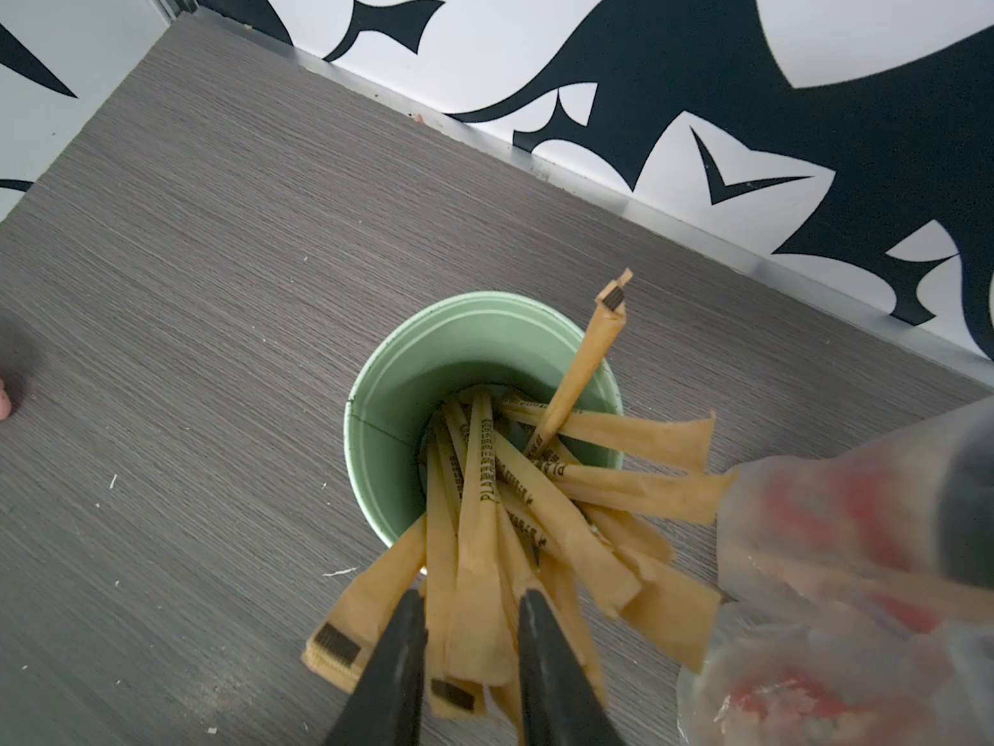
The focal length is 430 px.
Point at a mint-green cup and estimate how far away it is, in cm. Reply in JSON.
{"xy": [491, 338], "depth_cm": 20.4}
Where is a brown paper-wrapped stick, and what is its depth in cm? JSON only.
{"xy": [341, 645], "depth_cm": 10.0}
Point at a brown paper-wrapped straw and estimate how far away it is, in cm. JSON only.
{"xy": [478, 645], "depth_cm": 9.9}
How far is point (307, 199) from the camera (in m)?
0.384
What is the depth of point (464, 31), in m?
0.336
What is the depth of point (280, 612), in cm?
29.2
